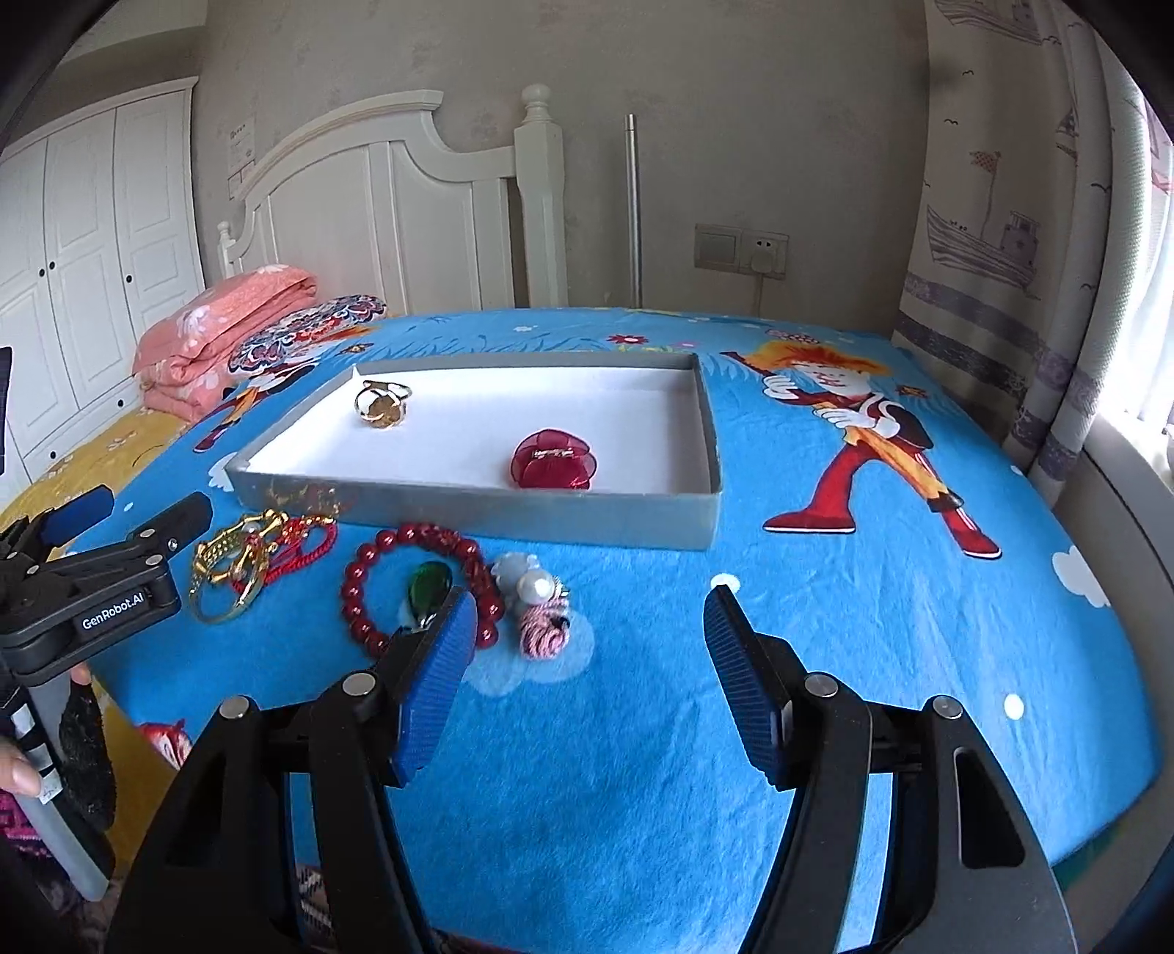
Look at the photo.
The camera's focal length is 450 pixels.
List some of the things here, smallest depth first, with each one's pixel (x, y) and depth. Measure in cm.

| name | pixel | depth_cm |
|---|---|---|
| pink hair tie | [544, 627] | 15.6 |
| gold bracelet | [242, 550] | 18.4 |
| green pendant | [428, 587] | 18.6 |
| red cord bracelet | [288, 558] | 20.0 |
| red bead bracelet | [432, 538] | 20.4 |
| dark red hair clip | [547, 458] | 22.5 |
| shallow white box | [646, 418] | 29.9 |
| gold ring | [387, 407] | 31.0 |
| white wall socket | [717, 247] | 75.0 |

